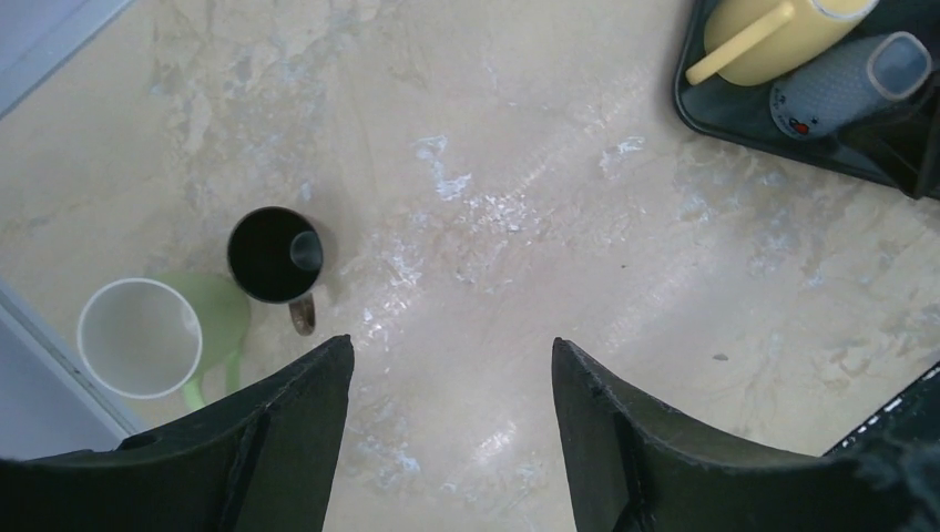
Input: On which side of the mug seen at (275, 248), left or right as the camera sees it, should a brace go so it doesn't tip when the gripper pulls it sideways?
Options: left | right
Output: right
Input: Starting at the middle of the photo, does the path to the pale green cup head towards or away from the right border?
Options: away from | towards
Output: away from
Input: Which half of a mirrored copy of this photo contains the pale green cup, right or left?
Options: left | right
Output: right
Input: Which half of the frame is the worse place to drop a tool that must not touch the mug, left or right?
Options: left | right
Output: left
